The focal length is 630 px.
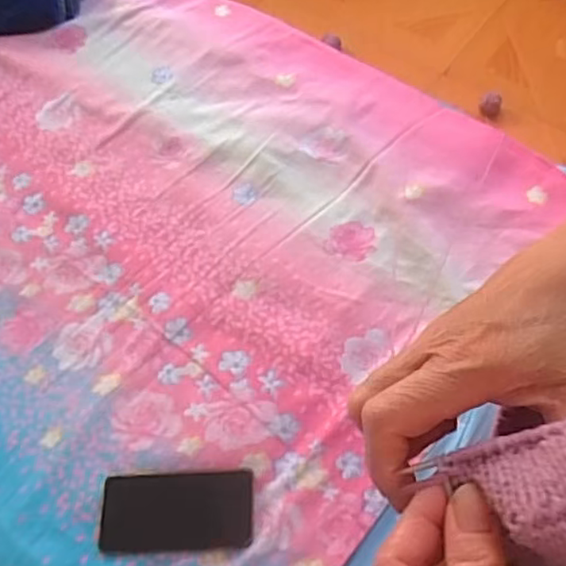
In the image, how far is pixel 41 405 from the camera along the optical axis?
0.81 m

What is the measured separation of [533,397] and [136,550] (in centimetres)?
58.9

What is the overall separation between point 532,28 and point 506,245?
1048 millimetres

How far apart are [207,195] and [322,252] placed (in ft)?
0.64

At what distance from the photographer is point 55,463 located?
0.76m

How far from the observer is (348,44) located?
66.04 inches

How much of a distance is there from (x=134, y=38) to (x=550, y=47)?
3.562ft

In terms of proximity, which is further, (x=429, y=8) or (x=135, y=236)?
(x=429, y=8)

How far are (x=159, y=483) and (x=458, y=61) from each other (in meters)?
1.31

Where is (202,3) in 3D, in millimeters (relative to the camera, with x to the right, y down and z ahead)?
(-143, -507, 1113)

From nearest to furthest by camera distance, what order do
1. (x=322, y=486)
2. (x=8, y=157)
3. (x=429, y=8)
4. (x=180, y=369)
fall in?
(x=322, y=486), (x=180, y=369), (x=8, y=157), (x=429, y=8)

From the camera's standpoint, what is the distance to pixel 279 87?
96.7 cm

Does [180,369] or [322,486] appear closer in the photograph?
[322,486]

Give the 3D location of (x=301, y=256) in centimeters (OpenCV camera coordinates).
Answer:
(2.6, -3.7, 83.6)

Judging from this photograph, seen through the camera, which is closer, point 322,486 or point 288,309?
point 322,486

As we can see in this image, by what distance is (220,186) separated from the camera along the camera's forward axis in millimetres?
913

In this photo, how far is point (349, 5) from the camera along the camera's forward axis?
173.3cm

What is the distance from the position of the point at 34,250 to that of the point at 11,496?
1.062 feet

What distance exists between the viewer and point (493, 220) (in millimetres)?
826

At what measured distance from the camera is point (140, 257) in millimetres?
880

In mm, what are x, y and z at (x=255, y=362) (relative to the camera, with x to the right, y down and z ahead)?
(-30, 92, 787)

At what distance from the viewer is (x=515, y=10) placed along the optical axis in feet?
5.20

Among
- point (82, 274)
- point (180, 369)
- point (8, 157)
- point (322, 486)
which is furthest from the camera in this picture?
point (8, 157)
